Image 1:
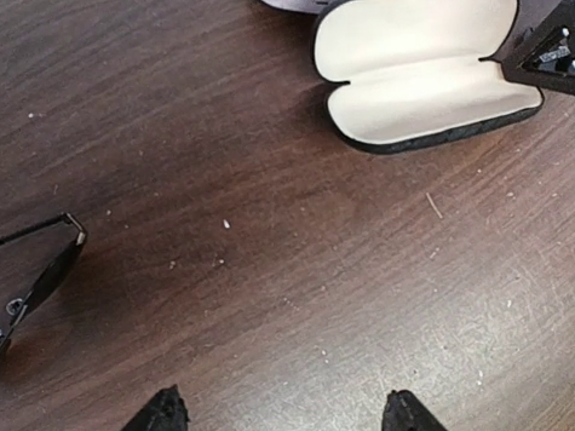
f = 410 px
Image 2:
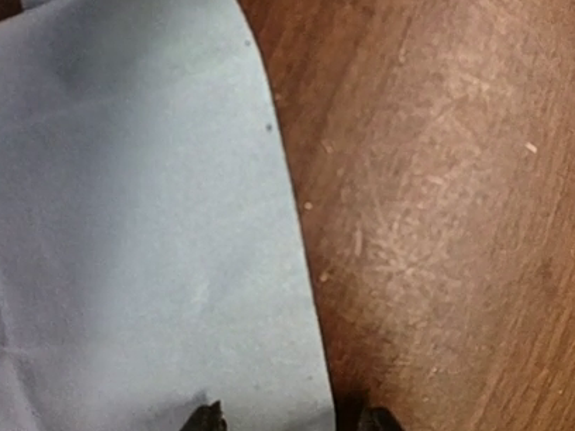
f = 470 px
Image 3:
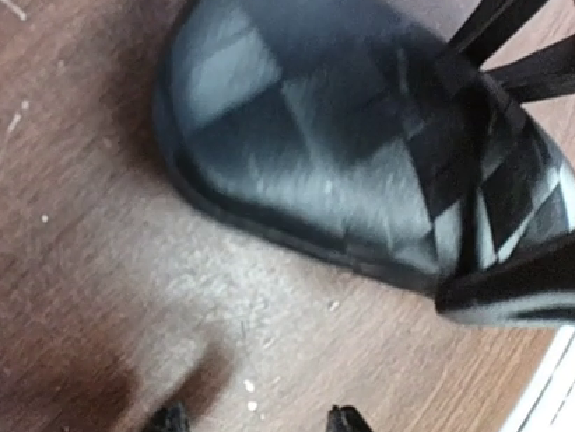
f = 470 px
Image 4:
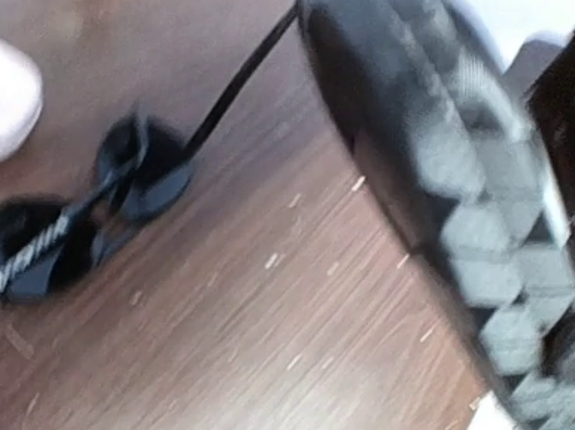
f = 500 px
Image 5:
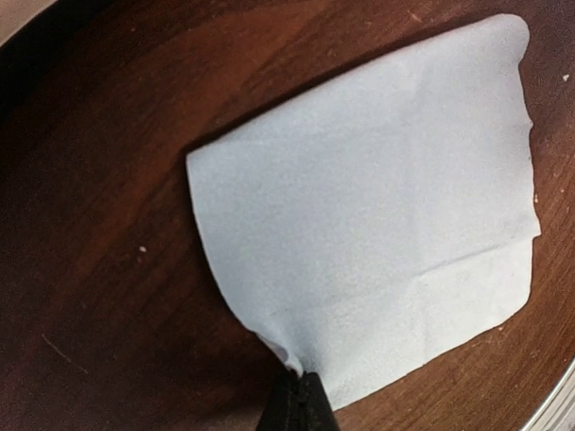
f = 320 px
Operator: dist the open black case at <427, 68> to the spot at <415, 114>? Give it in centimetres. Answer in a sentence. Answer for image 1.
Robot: The direct distance between the open black case at <427, 68> and the spot at <415, 114> works out to 3.6 cm.
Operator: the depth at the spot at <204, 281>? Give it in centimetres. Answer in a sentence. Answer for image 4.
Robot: As far as I can tell, the spot at <204, 281> is 27.1 cm from the camera.
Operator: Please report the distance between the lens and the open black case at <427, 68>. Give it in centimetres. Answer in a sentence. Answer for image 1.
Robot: The open black case at <427, 68> lies at roughly 25.1 cm from the camera.
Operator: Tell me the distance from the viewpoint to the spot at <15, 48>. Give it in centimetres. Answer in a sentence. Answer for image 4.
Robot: From the lens, the spot at <15, 48> is about 27.2 cm away.
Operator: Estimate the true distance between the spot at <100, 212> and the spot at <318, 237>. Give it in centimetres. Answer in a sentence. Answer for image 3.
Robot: The direct distance between the spot at <100, 212> and the spot at <318, 237> works out to 5.0 cm.
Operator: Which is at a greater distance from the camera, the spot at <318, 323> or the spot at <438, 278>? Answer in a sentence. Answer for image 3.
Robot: As for the spot at <318, 323> and the spot at <438, 278>, the farther away is the spot at <318, 323>.
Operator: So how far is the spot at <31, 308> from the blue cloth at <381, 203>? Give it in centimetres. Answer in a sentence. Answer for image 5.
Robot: A string stretched from the spot at <31, 308> to the blue cloth at <381, 203> would measure 11.2 cm.
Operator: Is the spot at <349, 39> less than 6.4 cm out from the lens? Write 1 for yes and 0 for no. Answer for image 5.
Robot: 0
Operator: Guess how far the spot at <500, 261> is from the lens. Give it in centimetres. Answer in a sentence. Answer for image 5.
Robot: The estimated depth of the spot at <500, 261> from the camera is 11.0 cm.
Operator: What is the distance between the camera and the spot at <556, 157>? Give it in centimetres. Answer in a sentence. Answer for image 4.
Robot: The range from the camera to the spot at <556, 157> is 15.8 cm.
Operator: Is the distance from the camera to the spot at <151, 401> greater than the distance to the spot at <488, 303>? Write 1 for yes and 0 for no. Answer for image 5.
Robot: 0
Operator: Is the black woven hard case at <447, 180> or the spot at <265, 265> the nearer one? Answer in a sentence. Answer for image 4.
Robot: Of the black woven hard case at <447, 180> and the spot at <265, 265>, nearest the camera position is the black woven hard case at <447, 180>.
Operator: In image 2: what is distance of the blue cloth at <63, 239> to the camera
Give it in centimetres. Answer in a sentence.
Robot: The blue cloth at <63, 239> sits 9.0 cm from the camera.
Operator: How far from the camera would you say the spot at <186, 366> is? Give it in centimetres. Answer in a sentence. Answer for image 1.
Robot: Measured from the camera, the spot at <186, 366> is 22.0 cm away.
